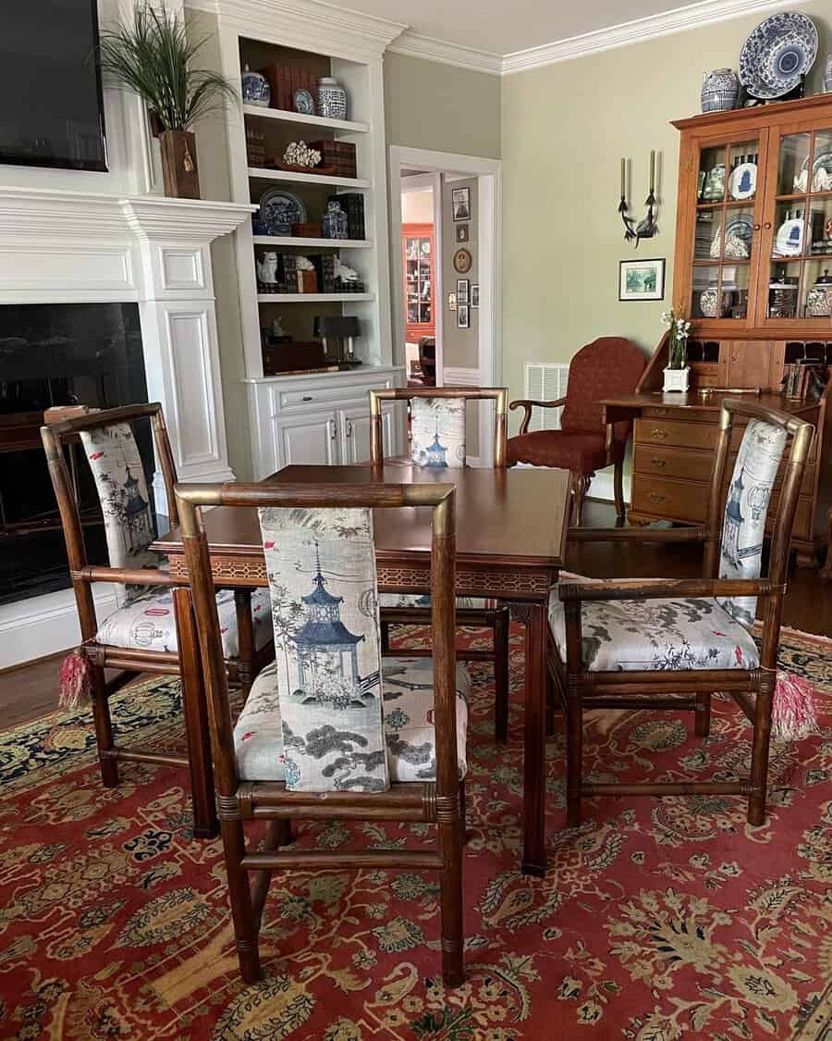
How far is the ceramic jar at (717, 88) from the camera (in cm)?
409.8
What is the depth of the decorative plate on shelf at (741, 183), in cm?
409.4
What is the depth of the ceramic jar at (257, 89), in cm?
411.3
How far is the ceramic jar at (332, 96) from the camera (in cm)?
446.5
